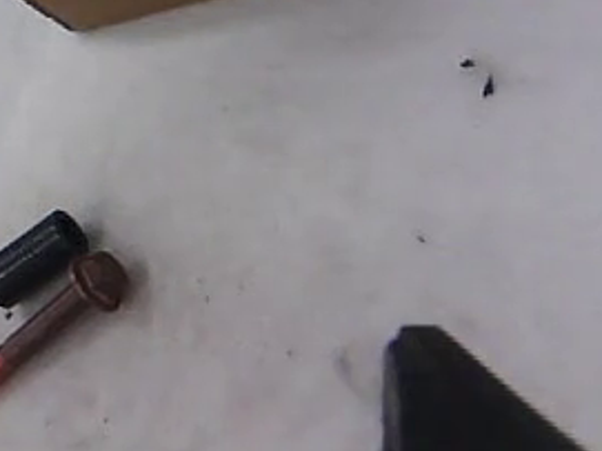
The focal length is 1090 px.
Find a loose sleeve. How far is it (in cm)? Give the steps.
Pixel: (29, 256)
Edge pixels: (17, 238), (50, 283)
Apparent span = √((50 − 17)² + (283 − 238)²) = 56 px
Actual span ≈ 1.8 cm
Depth = focal length × actual span ÷ apparent span = 1090 × 1.8 ÷ 56 = 35.0 cm
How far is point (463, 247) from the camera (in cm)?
28.4
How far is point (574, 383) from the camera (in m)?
0.256
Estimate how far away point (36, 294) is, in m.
0.349
